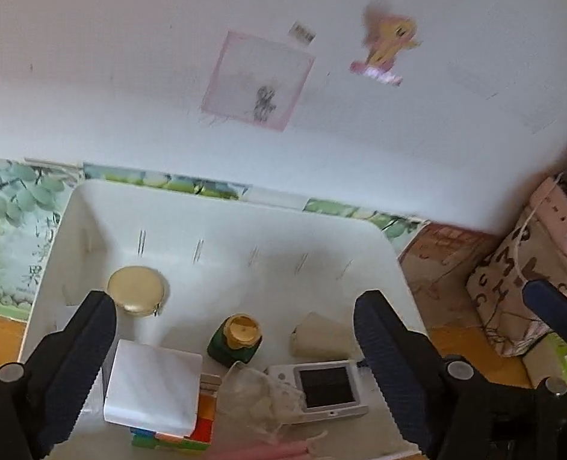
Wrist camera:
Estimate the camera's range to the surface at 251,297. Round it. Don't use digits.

Thirty-eight centimetres.

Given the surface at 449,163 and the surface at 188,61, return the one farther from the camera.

The surface at 449,163.

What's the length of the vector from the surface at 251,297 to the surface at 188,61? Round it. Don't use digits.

Twenty-four centimetres.

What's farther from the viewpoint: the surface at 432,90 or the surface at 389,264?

The surface at 389,264.

